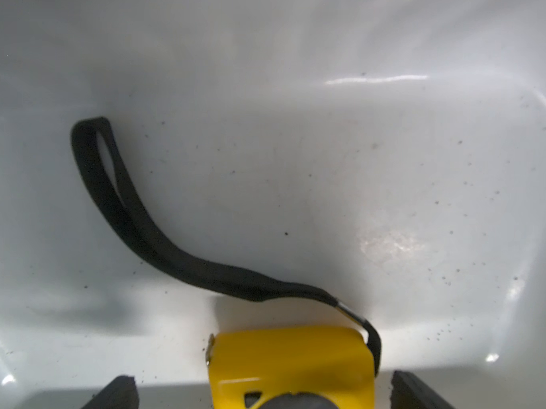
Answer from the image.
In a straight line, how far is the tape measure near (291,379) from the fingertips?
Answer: 1.1 cm
